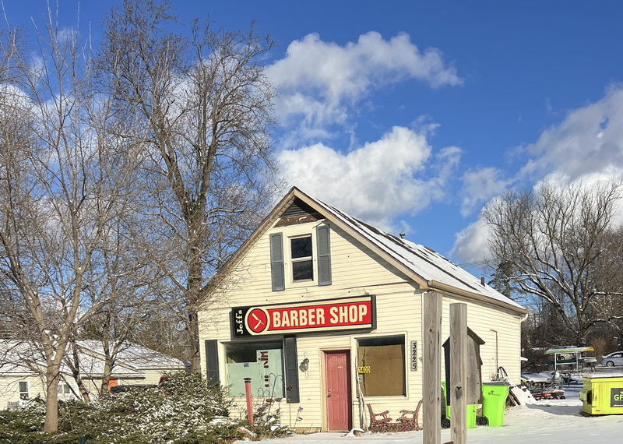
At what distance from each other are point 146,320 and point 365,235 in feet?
20.9

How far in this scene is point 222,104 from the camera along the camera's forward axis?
82.8 feet

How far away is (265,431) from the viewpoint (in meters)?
15.4

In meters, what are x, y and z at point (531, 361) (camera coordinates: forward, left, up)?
(48.78, -17.51, -11.06)

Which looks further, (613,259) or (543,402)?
(613,259)

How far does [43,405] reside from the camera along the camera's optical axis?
706 inches

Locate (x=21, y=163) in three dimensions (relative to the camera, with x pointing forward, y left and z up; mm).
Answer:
(14172, 6707, 1359)

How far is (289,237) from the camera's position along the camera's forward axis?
17391 millimetres

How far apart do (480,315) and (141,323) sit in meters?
9.80

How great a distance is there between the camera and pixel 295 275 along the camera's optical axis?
17.2 m

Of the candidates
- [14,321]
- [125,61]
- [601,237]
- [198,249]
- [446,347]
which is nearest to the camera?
[446,347]

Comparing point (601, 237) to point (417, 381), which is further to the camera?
point (601, 237)

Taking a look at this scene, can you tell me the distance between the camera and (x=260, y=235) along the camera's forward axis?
17781 mm

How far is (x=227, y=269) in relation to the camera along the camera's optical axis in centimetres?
1764

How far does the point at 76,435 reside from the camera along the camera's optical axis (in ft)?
42.2

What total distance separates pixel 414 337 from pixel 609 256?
122 feet

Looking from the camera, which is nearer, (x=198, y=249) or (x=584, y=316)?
(x=198, y=249)

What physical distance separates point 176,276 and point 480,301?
892 centimetres

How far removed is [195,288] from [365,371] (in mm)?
6281

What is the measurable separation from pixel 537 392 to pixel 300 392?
11.6 metres

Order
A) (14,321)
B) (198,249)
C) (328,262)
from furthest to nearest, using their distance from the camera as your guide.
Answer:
(198,249) > (328,262) > (14,321)

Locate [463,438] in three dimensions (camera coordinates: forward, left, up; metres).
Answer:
(5.98, -1.49, -2.11)

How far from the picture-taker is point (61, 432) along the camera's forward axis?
1365 centimetres
